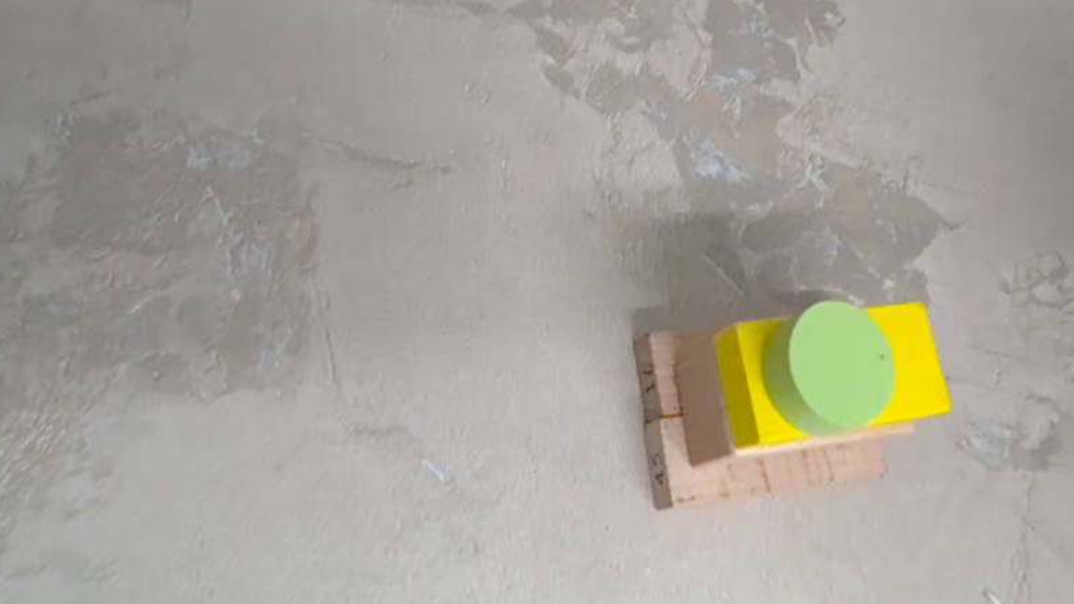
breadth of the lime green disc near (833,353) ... 1.3 inches
